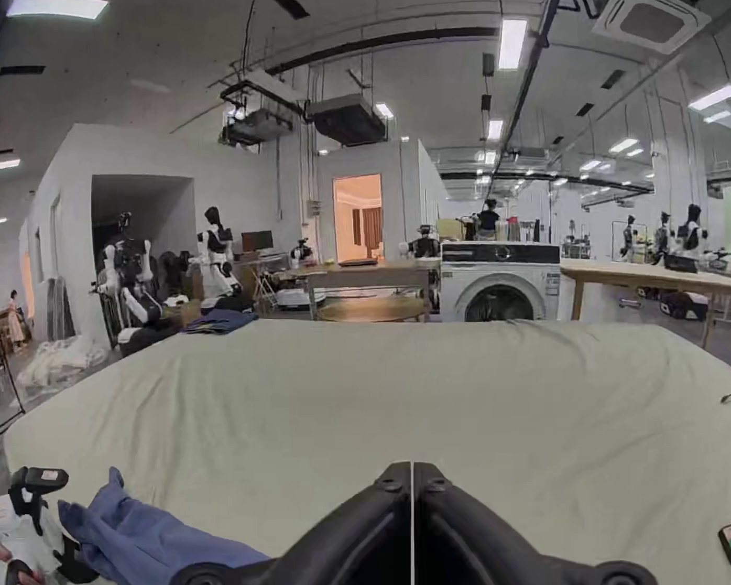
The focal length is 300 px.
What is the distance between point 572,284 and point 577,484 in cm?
128.1

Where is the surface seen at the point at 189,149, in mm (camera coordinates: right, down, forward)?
(-3093, -2538, 4312)

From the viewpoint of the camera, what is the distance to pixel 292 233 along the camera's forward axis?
20.595ft

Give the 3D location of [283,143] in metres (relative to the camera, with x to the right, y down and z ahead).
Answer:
(-1.862, -3.280, 6.012)

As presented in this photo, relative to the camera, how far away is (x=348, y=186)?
6845 mm

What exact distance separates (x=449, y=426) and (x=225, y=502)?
349 mm

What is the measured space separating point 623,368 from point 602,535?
0.491m

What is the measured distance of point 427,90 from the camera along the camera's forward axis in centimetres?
681.9

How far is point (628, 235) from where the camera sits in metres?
4.390

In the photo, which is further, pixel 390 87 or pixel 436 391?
pixel 390 87

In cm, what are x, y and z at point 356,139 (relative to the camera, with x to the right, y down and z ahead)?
(-28.6, -325.9, 590.5)

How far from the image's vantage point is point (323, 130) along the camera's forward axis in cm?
534.4

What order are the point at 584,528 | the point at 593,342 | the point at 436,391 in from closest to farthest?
the point at 584,528
the point at 436,391
the point at 593,342

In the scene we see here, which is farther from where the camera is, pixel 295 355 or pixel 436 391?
pixel 295 355

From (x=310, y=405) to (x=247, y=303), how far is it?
3.624 metres

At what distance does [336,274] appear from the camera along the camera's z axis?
1.653m

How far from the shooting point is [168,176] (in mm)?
4029

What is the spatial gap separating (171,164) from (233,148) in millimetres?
1563

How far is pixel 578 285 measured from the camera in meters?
1.203

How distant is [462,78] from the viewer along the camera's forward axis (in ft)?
19.955

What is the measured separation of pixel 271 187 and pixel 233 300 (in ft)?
11.745

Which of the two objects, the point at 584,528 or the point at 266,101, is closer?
the point at 584,528

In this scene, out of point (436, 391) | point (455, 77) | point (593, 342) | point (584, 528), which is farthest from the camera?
point (455, 77)
